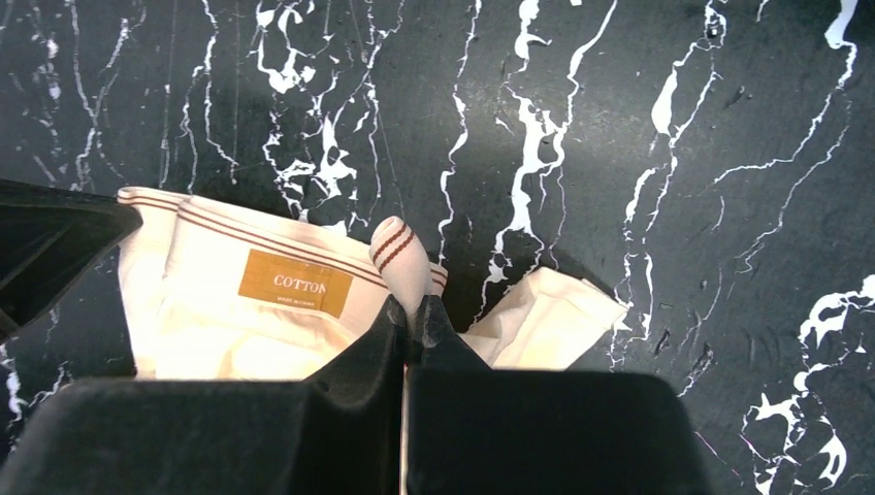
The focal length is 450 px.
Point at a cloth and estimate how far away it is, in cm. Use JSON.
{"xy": [256, 291], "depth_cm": 23.6}
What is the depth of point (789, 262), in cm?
20.6
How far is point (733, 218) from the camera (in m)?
0.205
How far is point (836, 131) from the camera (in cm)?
19.2
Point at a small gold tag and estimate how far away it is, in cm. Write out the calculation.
Pixel: (284, 281)
Opposite edges: (245, 272), (346, 295)
Span in the image = sqrt((346 - 245)**2 + (295 - 272)**2) = 104 px
Real span ~ 5.5 cm
Distance from the camera = focal length * real span / span in the image = 450 * 5.5 / 104 = 23.8 cm
